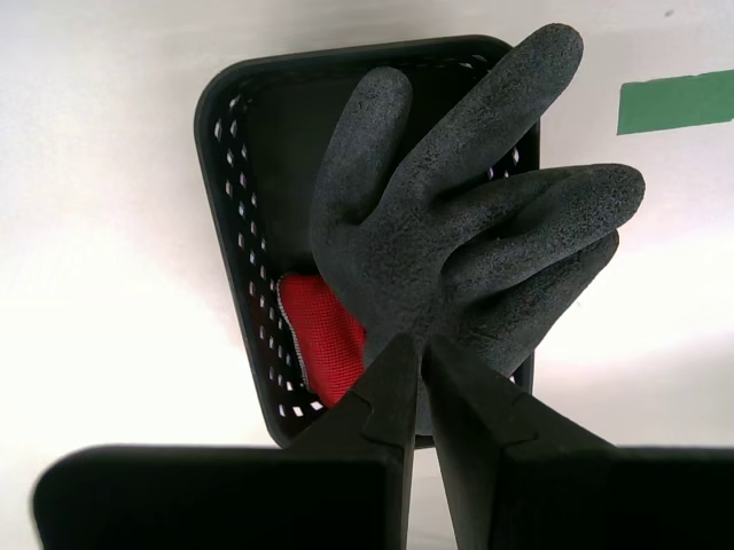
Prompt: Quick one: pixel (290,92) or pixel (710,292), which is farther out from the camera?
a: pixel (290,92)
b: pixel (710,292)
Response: b

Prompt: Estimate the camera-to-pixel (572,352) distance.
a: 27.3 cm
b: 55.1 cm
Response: a

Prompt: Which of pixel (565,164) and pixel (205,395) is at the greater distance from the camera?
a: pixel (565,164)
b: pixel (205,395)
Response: b

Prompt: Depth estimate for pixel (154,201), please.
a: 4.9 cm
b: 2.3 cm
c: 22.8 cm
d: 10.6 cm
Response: c

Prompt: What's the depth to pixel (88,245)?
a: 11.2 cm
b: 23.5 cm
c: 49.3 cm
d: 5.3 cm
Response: b

